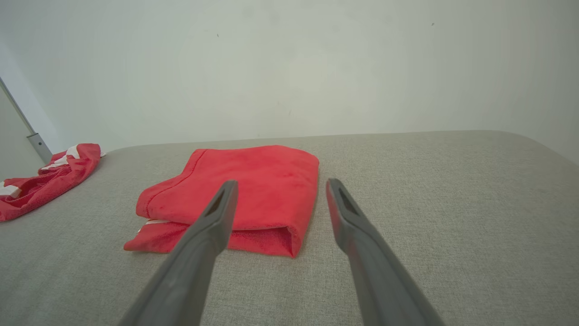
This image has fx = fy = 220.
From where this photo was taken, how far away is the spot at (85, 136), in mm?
949

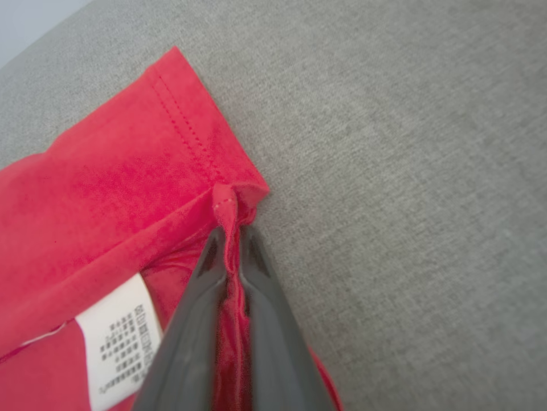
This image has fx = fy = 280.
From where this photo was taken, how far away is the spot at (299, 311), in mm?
86

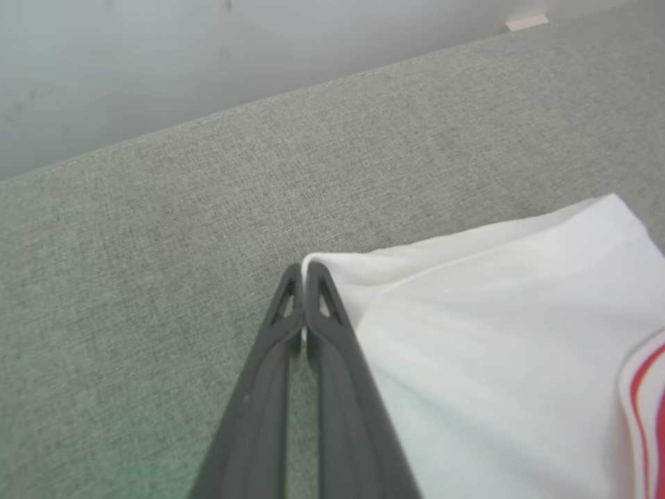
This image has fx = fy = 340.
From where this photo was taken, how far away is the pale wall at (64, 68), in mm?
251

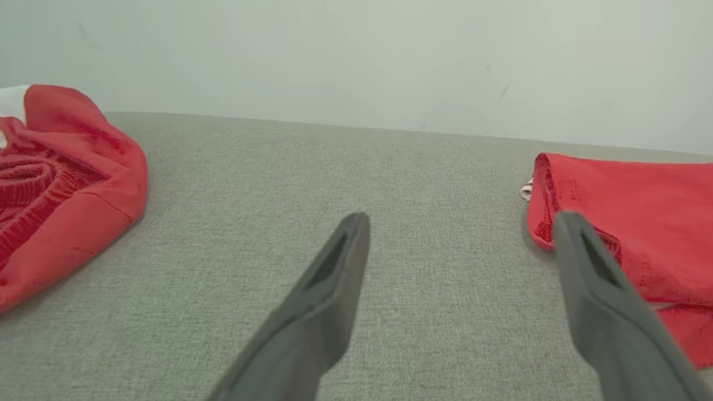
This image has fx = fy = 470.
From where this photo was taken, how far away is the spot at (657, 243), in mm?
250

